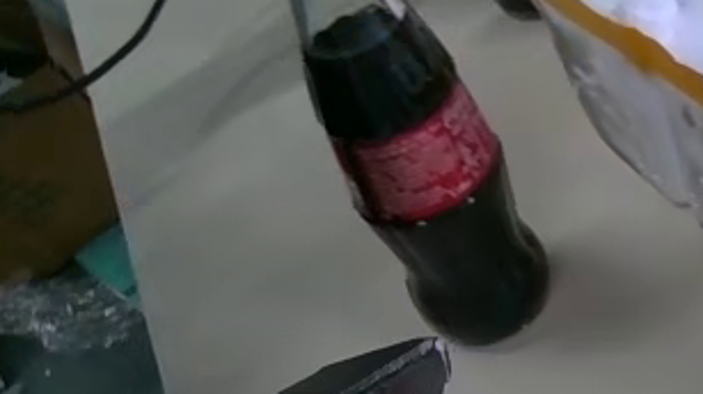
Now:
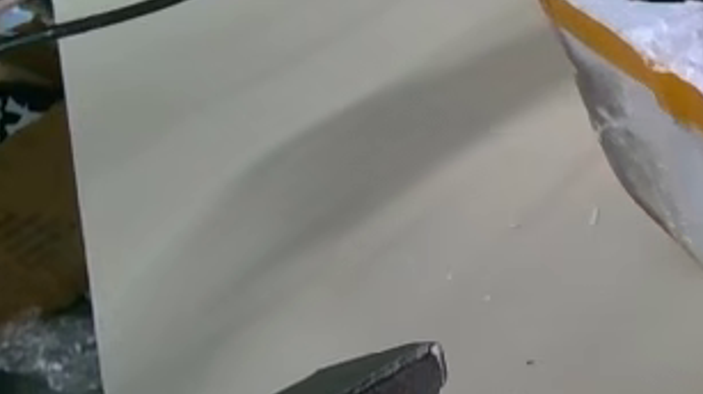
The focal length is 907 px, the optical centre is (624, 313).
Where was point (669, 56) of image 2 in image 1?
[633, 16]
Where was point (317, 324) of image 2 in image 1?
[331, 257]
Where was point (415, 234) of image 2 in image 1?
hidden
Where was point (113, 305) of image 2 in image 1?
[143, 247]
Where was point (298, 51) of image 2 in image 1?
hidden
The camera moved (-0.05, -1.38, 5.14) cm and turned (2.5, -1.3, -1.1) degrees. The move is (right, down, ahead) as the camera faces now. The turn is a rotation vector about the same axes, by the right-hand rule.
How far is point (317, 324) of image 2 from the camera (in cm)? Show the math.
Same point in image 1: (331, 257)
Lens distortion: small
Without the rotation = (331, 257) rotated by (-2.5, 1.3, 1.1) degrees = (355, 292)
Parallax in x = 355 - 317 = 38 px
Pixels from centre = 355 - 624 = -269 px
Depth = (focal length · move right - pixels from centre · move ahead) / parallax = (907 · (-0.05) - (-269) · 5.14) / 38 = (-45.35 - (-1382.66)) / 38 = 1337.31 / 38 = 35.2 cm
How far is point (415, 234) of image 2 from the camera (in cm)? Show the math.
Same point in image 1: hidden, so can't triangulate
Depth ≈ 37.6 cm
